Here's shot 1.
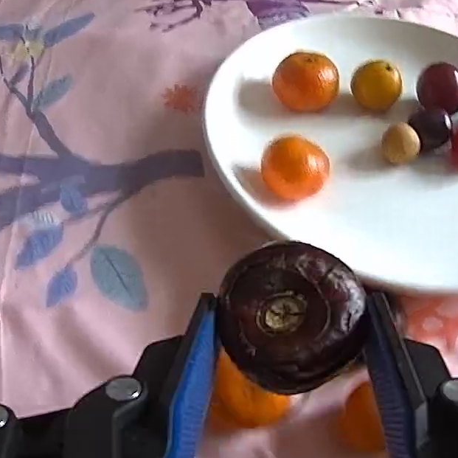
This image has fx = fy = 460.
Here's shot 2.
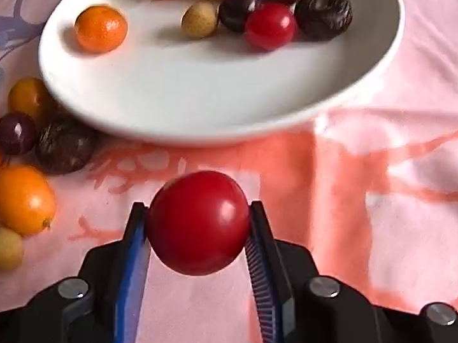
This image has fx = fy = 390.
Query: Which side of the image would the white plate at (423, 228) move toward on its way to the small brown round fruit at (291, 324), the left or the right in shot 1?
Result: left
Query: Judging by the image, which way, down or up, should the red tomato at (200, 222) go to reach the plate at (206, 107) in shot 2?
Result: up
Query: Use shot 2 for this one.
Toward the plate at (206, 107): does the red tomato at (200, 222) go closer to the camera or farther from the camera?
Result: farther
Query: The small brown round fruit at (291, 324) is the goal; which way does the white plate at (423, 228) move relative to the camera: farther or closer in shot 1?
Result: closer
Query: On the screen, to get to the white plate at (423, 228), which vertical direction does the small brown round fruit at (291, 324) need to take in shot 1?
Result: up
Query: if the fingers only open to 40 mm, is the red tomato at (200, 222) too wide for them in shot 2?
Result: no
